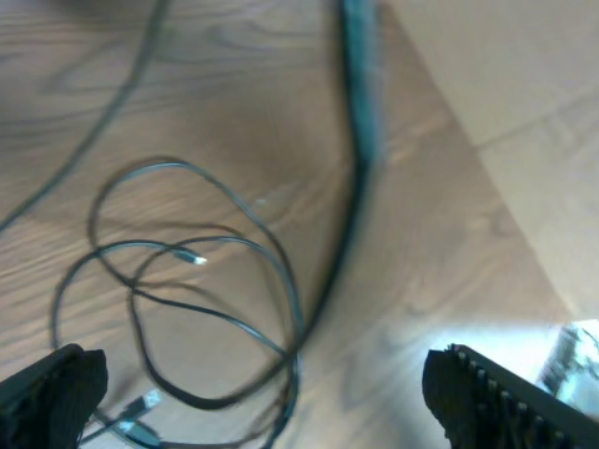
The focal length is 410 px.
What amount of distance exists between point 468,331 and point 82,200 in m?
0.582

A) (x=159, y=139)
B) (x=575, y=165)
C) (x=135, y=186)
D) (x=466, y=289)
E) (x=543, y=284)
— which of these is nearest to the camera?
(x=135, y=186)

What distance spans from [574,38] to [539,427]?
799 millimetres

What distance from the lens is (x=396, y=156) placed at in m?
0.691

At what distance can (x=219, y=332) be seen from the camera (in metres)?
0.415

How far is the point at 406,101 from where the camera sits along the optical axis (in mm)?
762

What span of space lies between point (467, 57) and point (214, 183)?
587 millimetres

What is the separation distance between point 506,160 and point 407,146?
0.238m

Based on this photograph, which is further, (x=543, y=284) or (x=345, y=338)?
(x=543, y=284)

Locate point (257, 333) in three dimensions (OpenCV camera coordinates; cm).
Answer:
(-4.7, 11.9, 44.1)

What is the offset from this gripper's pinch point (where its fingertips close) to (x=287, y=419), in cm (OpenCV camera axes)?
(-0.5, 17.4, 33.6)

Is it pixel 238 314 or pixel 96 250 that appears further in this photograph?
pixel 238 314

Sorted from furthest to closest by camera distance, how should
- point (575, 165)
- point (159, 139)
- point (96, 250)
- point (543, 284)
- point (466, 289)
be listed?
point (543, 284) > point (575, 165) > point (466, 289) > point (159, 139) > point (96, 250)

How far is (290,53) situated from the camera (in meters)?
0.617

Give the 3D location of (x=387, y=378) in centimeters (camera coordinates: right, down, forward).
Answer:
(11.2, 19.8, 52.9)

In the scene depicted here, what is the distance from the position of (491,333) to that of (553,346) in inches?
7.65

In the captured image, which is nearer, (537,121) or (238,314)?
(238,314)

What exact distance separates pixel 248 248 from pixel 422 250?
31.2 cm

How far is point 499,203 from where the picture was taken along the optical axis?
84.2cm

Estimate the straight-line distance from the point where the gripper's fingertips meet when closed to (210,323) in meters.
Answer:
0.335

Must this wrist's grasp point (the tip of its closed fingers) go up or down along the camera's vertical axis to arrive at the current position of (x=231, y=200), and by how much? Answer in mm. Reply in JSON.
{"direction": "up", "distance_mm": 62}

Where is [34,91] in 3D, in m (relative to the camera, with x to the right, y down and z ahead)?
(-0.262, -0.131, 0.377)

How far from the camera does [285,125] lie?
56.3 centimetres

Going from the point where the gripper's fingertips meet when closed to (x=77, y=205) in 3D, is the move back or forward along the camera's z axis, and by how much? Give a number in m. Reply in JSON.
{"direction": "forward", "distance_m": 0.275}

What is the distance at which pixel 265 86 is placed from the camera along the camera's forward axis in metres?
0.564

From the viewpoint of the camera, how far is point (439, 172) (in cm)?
75.1

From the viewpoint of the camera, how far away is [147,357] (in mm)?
367
